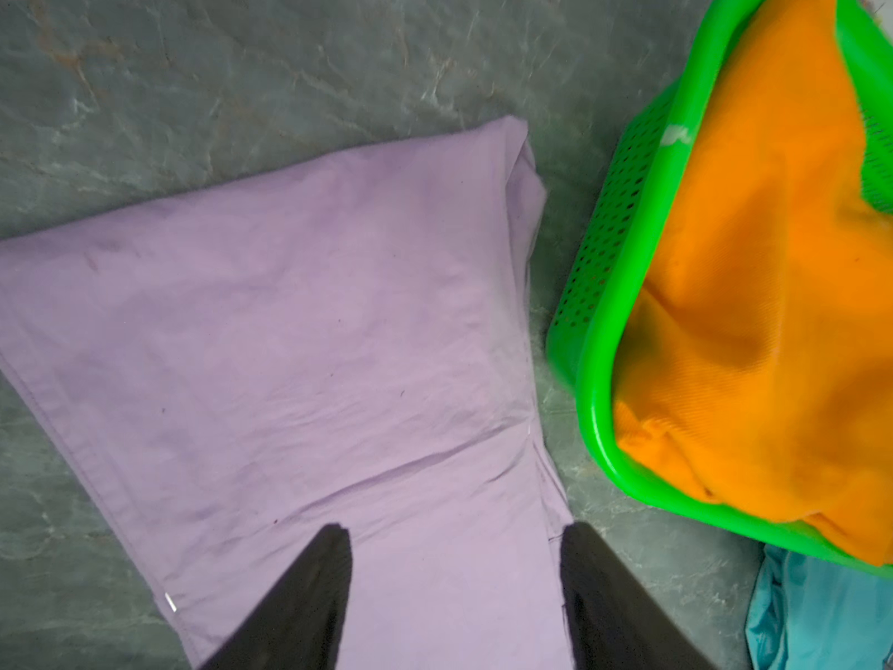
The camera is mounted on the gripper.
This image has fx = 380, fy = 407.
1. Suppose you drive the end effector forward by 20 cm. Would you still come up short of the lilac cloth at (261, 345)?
No
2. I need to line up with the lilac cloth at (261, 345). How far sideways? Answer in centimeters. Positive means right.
-10.3
